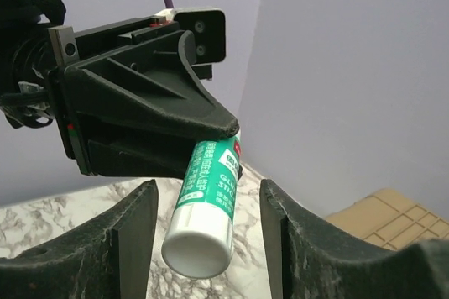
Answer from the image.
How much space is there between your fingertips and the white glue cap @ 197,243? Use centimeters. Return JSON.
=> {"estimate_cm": 5.9}
